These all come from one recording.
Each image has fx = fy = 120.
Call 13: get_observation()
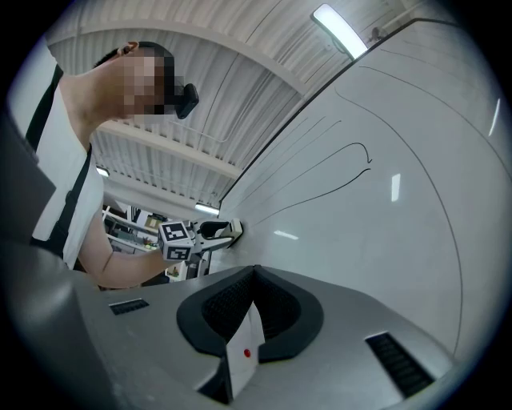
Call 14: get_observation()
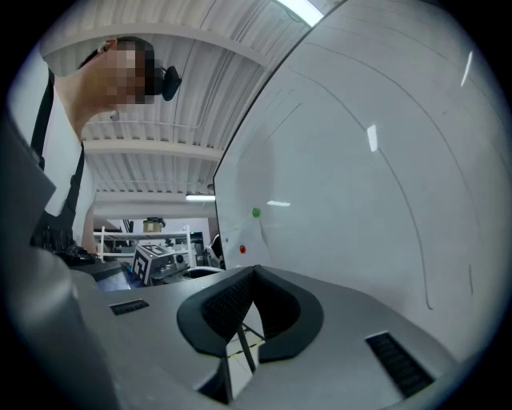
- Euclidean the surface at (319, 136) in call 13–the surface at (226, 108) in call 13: 156cm
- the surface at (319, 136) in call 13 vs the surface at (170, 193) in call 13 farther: The surface at (170, 193) in call 13
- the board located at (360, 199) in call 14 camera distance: 16cm
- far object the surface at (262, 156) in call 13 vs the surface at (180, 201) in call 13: The surface at (180, 201) in call 13
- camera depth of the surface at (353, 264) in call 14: 16cm
